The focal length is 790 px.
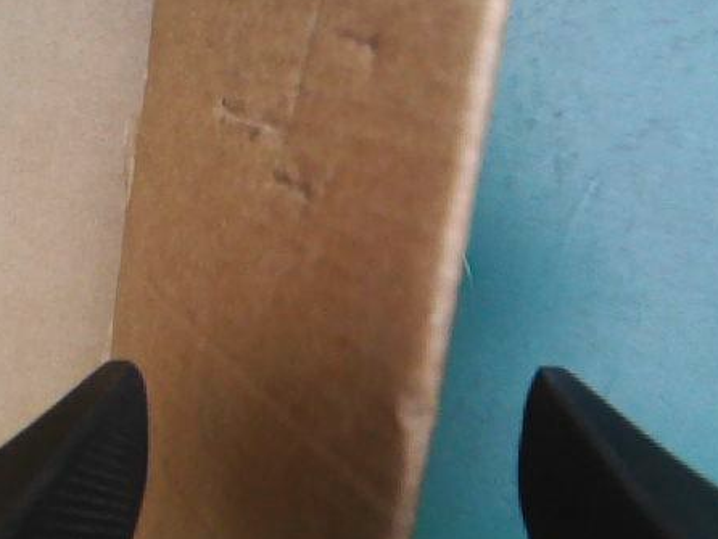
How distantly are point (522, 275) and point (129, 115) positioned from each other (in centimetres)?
10.6

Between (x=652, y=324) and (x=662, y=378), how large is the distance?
0.54 inches

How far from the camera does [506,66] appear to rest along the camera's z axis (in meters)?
0.191

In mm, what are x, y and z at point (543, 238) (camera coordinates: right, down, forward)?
(45, -8, 198)

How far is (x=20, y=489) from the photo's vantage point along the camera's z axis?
83 millimetres

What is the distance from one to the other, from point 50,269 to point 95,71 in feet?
0.172

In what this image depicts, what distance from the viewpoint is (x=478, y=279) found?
200 mm

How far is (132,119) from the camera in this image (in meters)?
0.197

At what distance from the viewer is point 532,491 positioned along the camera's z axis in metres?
0.119

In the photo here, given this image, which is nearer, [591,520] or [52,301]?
[591,520]

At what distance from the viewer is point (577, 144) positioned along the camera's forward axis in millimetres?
193

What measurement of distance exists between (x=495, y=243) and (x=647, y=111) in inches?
1.87

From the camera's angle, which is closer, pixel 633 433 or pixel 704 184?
pixel 633 433

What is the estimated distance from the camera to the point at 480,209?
197 mm

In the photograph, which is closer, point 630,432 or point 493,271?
point 630,432

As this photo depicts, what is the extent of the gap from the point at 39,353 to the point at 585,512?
0.155 m

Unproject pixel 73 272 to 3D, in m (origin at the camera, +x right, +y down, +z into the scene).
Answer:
(-0.074, 0.001, 0.204)

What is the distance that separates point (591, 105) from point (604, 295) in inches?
1.82

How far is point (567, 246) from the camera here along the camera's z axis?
0.197 metres

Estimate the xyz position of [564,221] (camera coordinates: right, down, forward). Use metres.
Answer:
(0.050, -0.012, 0.197)

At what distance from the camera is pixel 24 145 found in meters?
0.200
